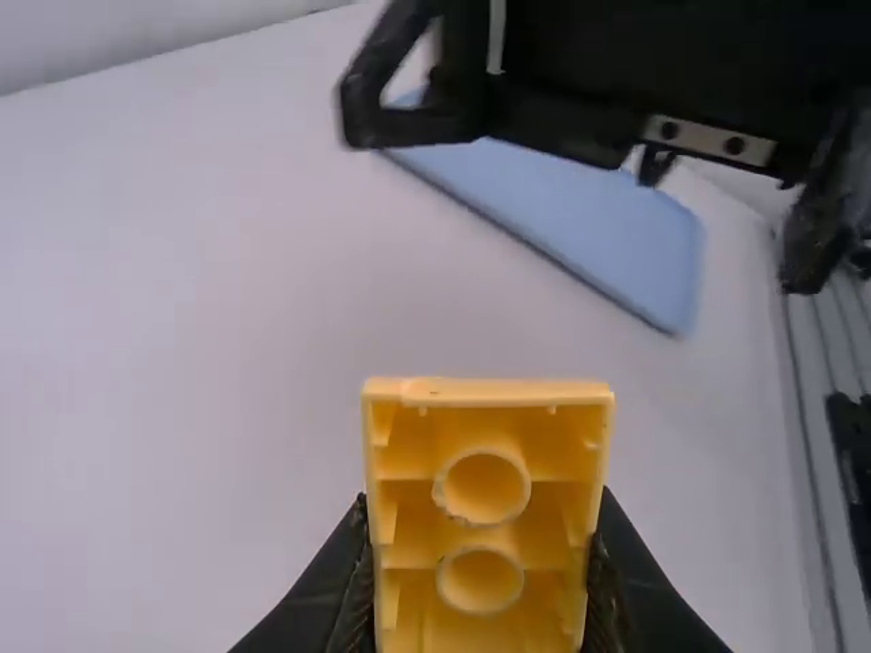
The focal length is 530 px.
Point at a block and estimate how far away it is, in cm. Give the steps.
Position in the image: (486, 523)
Edges: (369, 515), (596, 515)
Span in the image = 596 − 369 = 227 px
Real span ≈ 3.1 cm
Depth = focal length × real span / span in the image = 530 × 3.1 / 227 = 7.2 cm
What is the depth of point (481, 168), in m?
0.561
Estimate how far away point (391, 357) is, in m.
0.360
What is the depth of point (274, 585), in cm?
24.6
